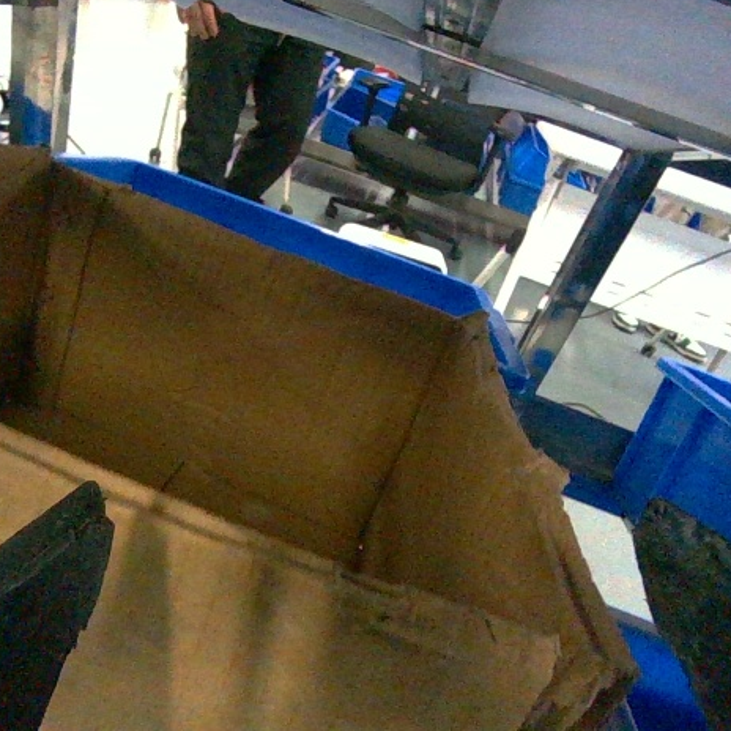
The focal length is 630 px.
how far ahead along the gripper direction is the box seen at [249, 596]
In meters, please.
0.014
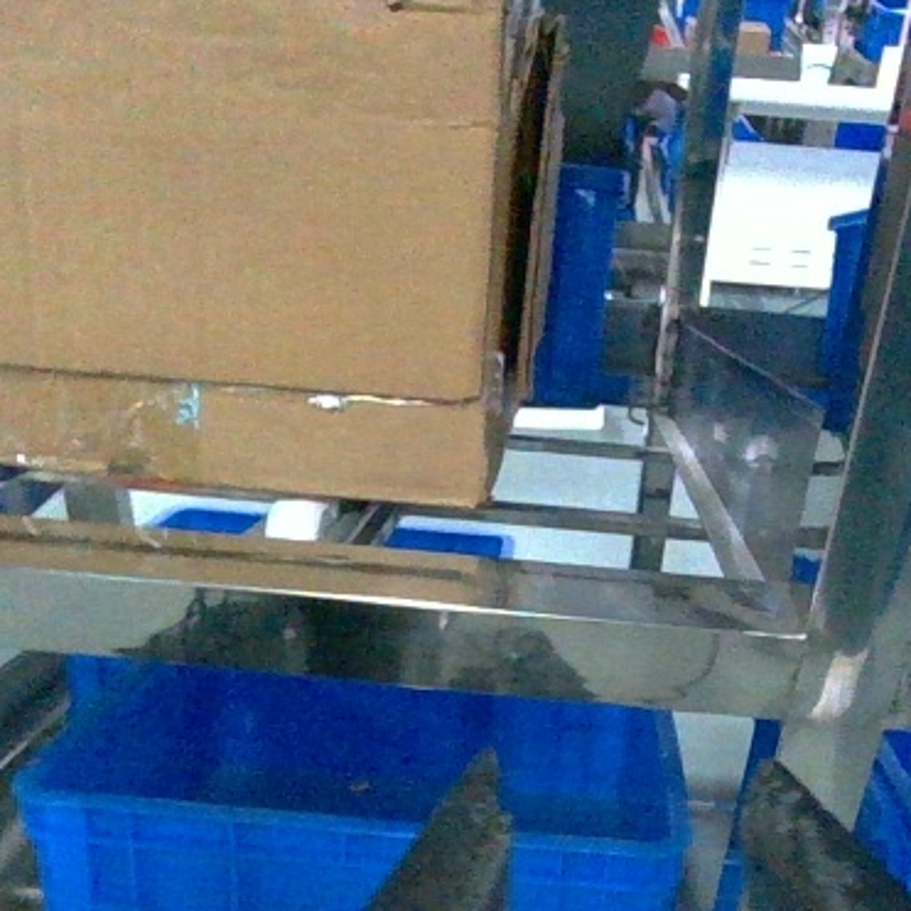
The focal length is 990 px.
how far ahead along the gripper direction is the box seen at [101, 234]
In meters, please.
0.319
